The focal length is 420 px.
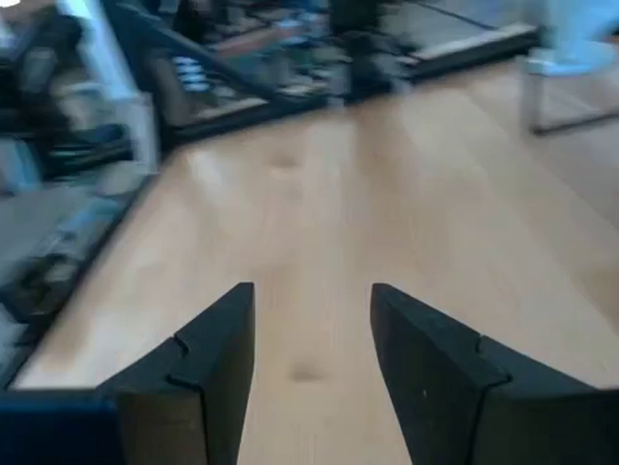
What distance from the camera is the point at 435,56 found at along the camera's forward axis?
703 millimetres

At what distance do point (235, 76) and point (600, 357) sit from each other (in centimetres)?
66.0

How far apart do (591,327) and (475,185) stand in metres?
0.182

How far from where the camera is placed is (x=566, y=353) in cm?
24.0

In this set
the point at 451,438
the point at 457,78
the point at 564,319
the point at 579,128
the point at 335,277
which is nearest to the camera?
the point at 451,438

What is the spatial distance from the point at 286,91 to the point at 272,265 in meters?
0.444

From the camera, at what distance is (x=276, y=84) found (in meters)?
0.729

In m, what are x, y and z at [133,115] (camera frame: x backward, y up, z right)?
(-0.678, 0.195, -0.294)

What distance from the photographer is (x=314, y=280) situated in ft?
1.123

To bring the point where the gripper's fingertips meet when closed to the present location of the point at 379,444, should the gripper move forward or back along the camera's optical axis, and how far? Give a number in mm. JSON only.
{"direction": "forward", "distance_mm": 111}

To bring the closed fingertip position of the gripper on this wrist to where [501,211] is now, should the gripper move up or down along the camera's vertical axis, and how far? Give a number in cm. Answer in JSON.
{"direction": "up", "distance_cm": 3.6}

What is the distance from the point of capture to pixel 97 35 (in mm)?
637

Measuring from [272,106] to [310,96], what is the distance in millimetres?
68

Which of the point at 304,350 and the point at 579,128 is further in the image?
the point at 579,128

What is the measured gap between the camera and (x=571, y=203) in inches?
13.66

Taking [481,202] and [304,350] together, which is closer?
[304,350]

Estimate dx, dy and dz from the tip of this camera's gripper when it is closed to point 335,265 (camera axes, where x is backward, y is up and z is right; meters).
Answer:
(-0.244, -0.009, 0.019)

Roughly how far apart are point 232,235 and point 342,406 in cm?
23.9

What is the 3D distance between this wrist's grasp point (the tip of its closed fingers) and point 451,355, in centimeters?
4.5

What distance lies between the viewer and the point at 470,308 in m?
0.282

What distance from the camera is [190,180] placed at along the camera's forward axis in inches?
23.68

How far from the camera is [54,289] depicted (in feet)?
1.286

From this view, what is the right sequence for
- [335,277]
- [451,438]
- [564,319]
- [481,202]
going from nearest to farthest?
[451,438]
[564,319]
[335,277]
[481,202]

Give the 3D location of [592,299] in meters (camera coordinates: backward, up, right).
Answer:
(-0.266, -0.040, 0.172)

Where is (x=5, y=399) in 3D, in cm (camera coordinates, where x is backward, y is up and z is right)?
(-3.3, -1.4, -2.5)

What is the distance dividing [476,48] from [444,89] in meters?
0.129
